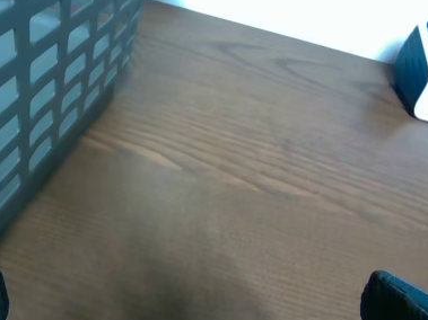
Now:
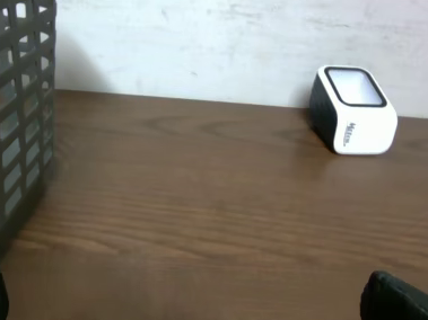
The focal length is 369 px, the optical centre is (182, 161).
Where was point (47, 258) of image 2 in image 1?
[113, 160]
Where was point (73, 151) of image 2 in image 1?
[143, 61]
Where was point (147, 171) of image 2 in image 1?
[216, 96]
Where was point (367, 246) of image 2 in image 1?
out of view
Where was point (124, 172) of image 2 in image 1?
[193, 92]
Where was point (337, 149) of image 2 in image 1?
[416, 112]
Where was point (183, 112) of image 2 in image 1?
[258, 42]
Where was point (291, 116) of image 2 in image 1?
[372, 69]
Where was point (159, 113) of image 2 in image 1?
[233, 38]
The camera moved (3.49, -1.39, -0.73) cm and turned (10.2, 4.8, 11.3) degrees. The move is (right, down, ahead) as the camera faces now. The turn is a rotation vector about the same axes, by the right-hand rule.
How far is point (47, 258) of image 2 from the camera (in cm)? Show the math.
Match in image 1: (113, 160)
Lens distortion: small
With the camera's turn undone = (113, 160) rotated by (-10.2, -4.8, -11.3) degrees = (87, 244)
Shift in x = 87 - 47 = 40 px
Pixels from centre = 87 - 182 = -95 px
Depth = (focal length * move right - pixels from centre * move ahead) / shift = (369 * 3.49 - (-95) * (-0.73)) / 40 = (1287.81 - 69.35) / 40 = 1218.46 / 40 = 30.5 cm
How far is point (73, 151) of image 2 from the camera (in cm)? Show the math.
Match in image 1: (143, 61)
Lens distortion: small
With the camera's turn undone = (143, 61) rotated by (-10.2, -4.8, -11.3) degrees = (101, 140)
Shift in x = 101 - 73 = 28 px
Pixels from centre = 101 - 182 = -81 px
Depth = (focal length * move right - pixels from centre * move ahead) / shift = (369 * 3.49 - (-81) * (-0.73)) / 28 = (1287.81 - 59.13) / 28 = 1228.68 / 28 = 43.9 cm
